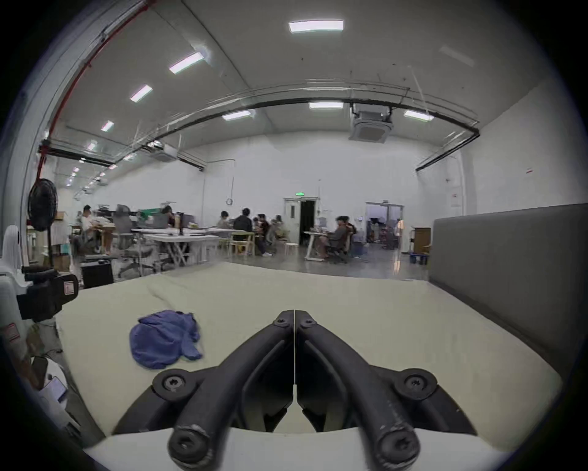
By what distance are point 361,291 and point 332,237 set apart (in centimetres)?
335.4

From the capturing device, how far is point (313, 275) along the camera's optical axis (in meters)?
1.332

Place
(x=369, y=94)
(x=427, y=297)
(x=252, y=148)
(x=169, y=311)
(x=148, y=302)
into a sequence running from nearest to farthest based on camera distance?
(x=169, y=311) → (x=148, y=302) → (x=427, y=297) → (x=369, y=94) → (x=252, y=148)

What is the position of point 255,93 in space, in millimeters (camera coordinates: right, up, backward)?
(-1232, 4560, -4273)

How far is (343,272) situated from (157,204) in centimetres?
1114.6

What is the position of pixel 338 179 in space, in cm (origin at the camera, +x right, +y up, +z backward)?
(186.8, 234.9, -687.1)

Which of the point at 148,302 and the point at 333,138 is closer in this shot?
the point at 148,302

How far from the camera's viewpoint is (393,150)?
6.271 metres

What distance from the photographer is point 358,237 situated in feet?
20.204

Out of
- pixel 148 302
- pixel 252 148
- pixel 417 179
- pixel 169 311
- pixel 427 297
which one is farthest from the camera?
pixel 252 148

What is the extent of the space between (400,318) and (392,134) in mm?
8246

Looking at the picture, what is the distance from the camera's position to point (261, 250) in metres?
4.860

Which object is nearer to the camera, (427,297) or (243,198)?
(427,297)

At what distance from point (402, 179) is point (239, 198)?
23.937 ft

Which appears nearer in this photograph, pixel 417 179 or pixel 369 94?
pixel 369 94

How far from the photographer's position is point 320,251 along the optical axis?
4.682 meters

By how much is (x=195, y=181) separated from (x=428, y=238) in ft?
35.243

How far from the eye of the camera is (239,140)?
7661 mm

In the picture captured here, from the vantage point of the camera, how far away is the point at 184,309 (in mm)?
594

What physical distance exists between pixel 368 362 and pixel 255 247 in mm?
4526

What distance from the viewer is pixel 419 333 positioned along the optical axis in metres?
0.478

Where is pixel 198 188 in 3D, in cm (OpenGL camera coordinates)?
(-505.9, 252.4, -816.9)

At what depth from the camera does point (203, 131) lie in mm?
6719
